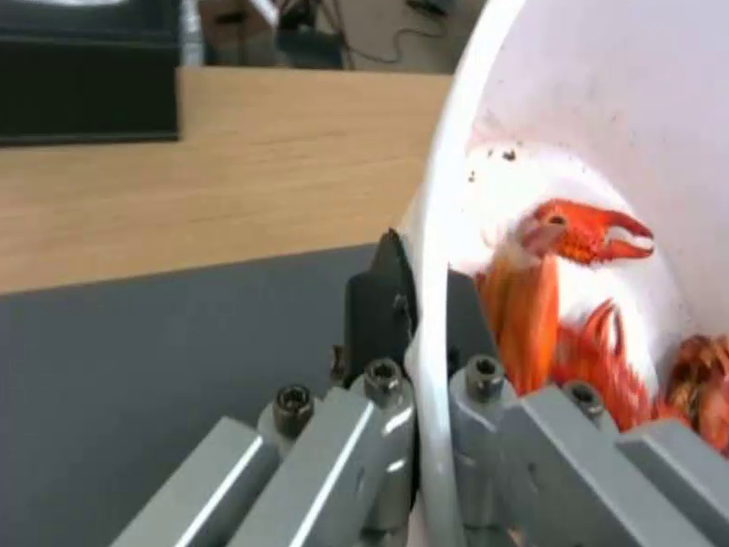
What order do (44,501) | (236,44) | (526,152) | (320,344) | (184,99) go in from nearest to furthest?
(526,152), (44,501), (320,344), (184,99), (236,44)

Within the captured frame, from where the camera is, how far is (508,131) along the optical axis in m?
0.208

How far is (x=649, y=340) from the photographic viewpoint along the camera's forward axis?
0.740ft

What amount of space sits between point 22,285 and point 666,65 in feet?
1.516

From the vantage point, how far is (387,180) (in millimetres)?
558

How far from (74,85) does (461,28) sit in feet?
9.149

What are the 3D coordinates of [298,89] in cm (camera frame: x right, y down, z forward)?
(-9.2, -19.0, 61.5)

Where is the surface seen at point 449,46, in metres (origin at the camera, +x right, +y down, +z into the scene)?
(0.512, -1.023, 2.677)

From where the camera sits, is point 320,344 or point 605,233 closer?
point 605,233

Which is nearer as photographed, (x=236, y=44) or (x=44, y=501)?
(x=44, y=501)

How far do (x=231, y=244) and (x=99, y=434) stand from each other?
0.575 ft

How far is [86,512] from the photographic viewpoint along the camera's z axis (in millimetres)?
300

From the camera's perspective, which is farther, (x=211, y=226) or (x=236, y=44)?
(x=236, y=44)

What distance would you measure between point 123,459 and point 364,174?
34.9 centimetres

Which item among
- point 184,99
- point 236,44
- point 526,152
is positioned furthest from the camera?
point 236,44

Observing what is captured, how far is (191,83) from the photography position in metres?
0.565

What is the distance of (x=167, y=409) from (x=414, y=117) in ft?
1.472

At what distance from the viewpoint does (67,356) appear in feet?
1.147

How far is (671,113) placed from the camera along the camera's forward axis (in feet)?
0.678

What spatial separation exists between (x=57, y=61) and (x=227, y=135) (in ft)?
0.572

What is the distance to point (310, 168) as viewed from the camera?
53.5cm

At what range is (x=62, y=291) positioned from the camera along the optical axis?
0.376 metres

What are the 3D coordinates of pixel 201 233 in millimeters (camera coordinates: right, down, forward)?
(-163, -30, 445)
